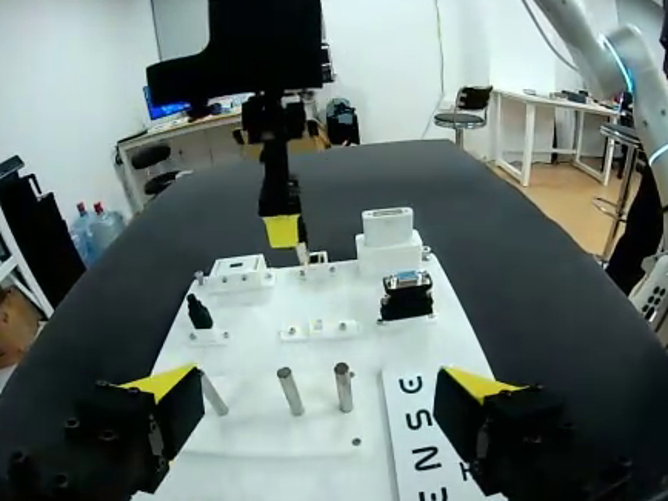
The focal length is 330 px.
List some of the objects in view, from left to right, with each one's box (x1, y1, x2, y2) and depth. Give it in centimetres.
black stool: [131, 144, 180, 198]; 194.4 cm
metal peg: [200, 373, 229, 416]; 18.0 cm
metal peg: [277, 367, 305, 416]; 16.5 cm
metal peg: [334, 363, 352, 413]; 16.4 cm
black stool: [434, 86, 493, 149]; 181.3 cm

